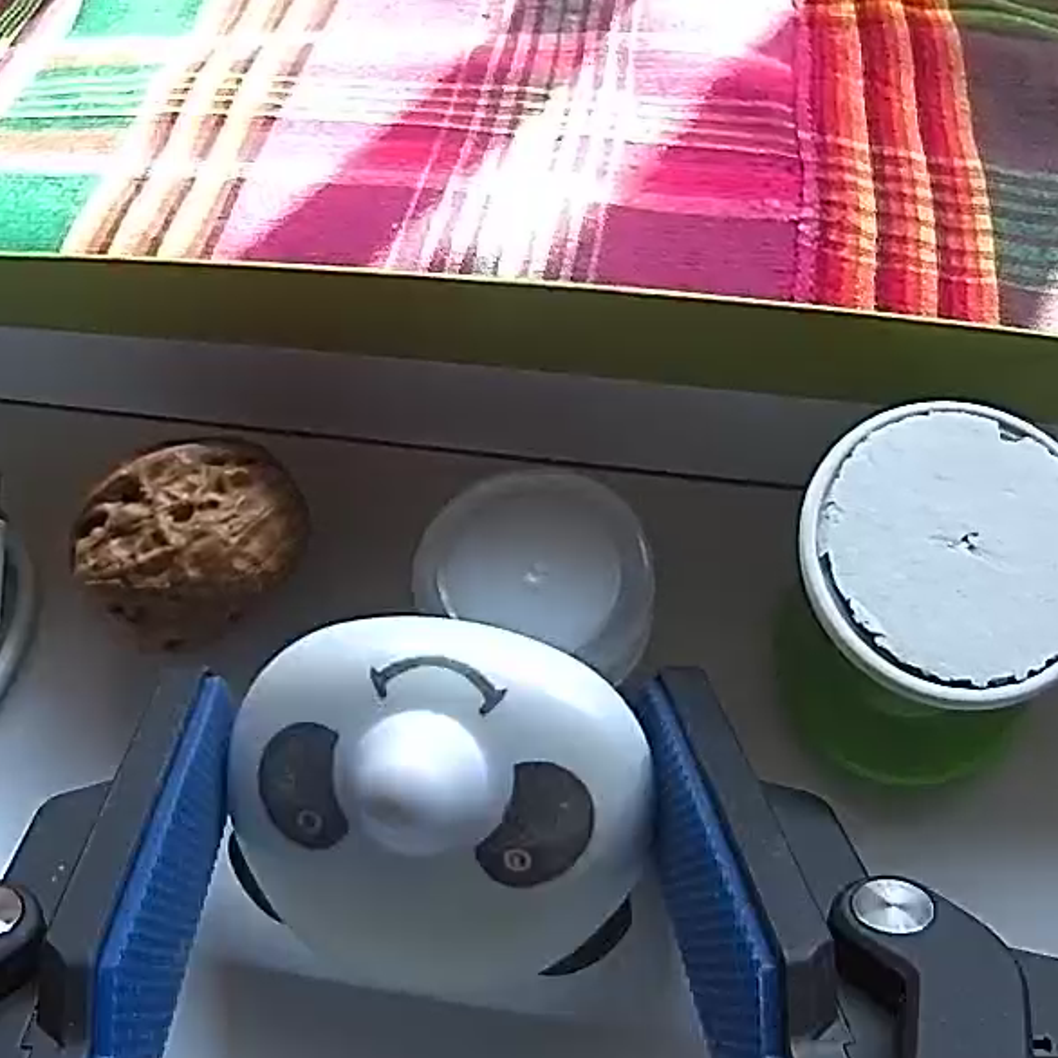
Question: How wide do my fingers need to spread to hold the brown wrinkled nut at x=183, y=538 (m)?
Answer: 0.027 m or so.

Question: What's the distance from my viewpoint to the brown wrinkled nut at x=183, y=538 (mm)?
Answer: 124 mm.

